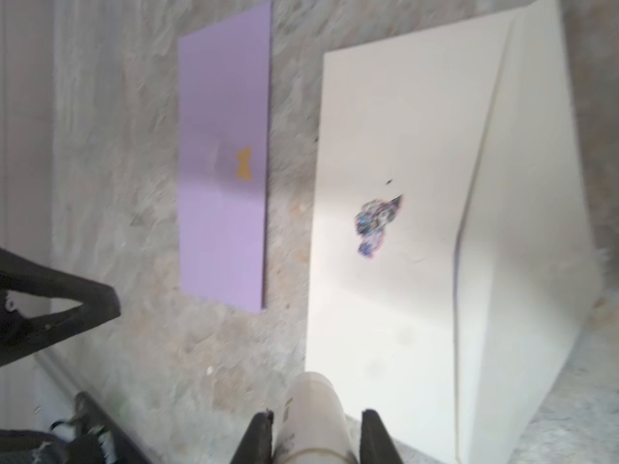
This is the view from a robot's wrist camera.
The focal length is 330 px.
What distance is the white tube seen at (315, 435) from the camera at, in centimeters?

7.9 cm

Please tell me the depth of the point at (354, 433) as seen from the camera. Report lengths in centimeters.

21.3 cm

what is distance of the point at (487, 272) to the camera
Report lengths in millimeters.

168 mm

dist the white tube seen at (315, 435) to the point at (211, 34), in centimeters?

30.6 cm

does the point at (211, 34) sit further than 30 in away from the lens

no

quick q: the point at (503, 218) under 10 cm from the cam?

no

